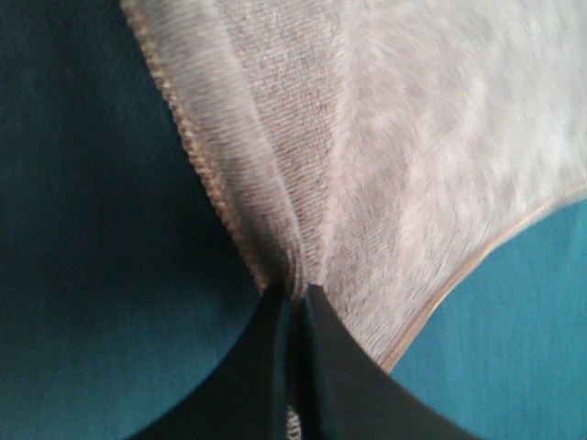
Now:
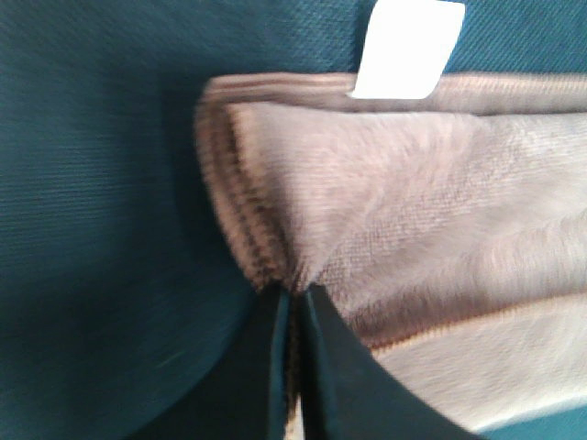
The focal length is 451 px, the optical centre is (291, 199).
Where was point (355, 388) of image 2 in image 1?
on the gripper
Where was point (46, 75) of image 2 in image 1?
out of view
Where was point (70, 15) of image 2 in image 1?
out of view
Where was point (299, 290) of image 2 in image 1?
on the gripper
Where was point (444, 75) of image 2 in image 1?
out of view
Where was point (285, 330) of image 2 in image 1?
on the gripper
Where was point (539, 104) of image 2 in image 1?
out of view
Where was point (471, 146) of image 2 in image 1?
out of view
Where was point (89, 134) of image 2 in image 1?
out of view
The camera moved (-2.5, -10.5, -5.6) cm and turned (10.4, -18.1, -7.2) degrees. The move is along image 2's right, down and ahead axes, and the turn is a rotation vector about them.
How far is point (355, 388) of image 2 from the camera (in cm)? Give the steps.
Same point in image 1: it moves with the camera, so can't triangulate
Estimated depth ≈ 7.2 cm
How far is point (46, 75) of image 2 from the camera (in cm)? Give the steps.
Same point in image 1: out of view, so can't triangulate
Estimated depth ≈ 12.9 cm
